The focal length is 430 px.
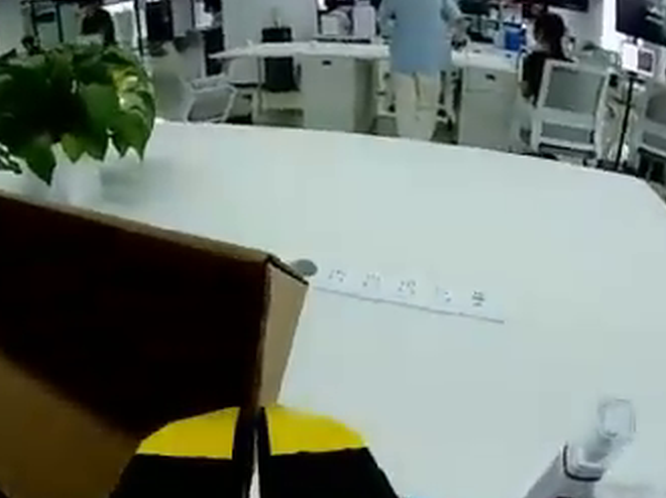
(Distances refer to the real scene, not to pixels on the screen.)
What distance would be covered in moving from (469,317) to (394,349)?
10.0 centimetres

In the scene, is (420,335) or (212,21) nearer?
(420,335)

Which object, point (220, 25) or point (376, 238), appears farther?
point (220, 25)

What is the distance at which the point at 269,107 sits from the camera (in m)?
4.28

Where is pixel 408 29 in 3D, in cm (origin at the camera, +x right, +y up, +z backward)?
(51.5, 132.2, -233.7)

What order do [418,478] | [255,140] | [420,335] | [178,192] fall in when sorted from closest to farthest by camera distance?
[418,478]
[420,335]
[178,192]
[255,140]

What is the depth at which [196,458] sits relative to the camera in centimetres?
8.0

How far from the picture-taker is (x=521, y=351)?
39.4 cm

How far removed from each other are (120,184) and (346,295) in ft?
1.71

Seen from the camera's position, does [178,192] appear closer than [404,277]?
No

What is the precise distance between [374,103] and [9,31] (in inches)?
192.79

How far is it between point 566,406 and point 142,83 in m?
0.74

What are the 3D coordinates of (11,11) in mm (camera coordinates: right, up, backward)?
(-4140, 3204, -3772)

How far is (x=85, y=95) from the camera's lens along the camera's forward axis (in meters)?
0.52

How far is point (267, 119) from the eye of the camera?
13.256 ft

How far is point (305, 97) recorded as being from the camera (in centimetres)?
311.9

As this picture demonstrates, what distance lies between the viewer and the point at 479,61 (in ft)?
8.73

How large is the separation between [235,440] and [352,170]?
2.383 feet

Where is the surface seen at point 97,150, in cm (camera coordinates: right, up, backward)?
(-36.5, 15.5, -58.0)

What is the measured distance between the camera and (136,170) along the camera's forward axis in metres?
0.79

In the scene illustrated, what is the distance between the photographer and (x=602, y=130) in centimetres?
218.2

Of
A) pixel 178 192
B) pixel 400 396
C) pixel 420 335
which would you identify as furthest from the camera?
pixel 178 192

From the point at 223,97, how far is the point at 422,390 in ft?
9.55
